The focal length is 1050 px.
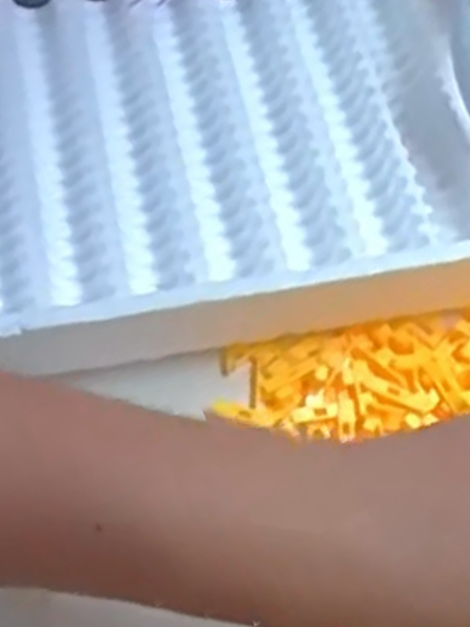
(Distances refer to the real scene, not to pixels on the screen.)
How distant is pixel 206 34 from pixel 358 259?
0.16 meters

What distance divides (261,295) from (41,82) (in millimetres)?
172

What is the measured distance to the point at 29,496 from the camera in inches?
11.45

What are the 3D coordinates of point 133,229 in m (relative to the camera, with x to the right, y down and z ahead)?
(-0.044, -0.036, 0.458)

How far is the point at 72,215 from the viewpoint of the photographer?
466mm

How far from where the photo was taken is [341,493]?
0.30 meters

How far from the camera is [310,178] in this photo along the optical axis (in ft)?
1.54

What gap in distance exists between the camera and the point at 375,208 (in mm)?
476

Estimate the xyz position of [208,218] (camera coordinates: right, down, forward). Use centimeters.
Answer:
(-1.2, -4.2, 47.7)

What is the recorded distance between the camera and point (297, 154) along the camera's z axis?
0.48m

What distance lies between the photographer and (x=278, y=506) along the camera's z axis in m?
0.30

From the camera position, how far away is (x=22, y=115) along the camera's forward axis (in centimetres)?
50.2

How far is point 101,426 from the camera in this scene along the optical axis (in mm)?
296

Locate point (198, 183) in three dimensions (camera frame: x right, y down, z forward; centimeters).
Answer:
(-1.7, -5.9, 48.7)
